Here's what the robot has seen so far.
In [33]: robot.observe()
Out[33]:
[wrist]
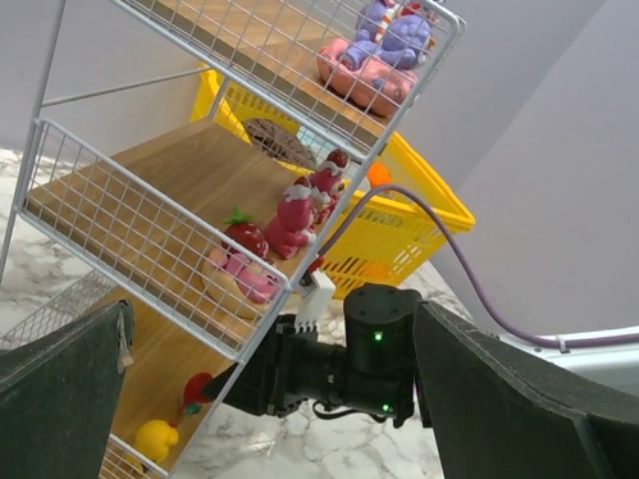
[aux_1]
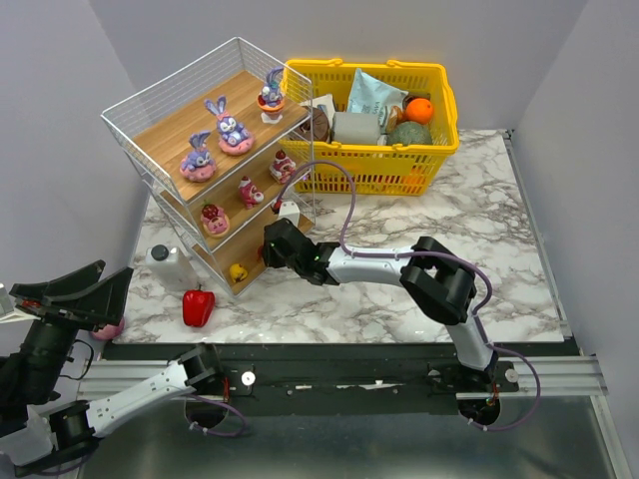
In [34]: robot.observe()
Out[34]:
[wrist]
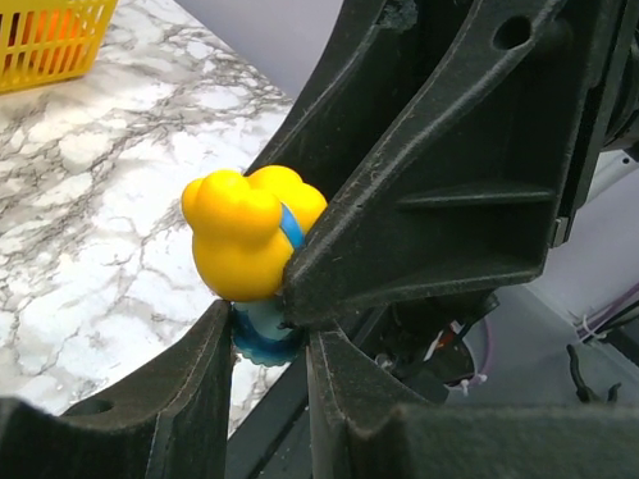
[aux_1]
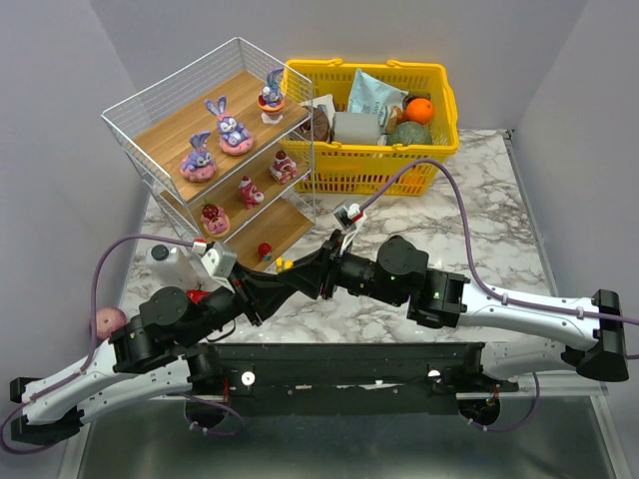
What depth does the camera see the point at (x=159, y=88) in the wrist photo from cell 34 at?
68.7 cm
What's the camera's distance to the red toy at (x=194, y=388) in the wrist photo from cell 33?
52.9 cm
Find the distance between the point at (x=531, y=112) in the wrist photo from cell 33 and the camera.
116.4 cm
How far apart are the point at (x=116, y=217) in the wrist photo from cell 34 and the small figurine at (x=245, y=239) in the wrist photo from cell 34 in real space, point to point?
45.7 cm
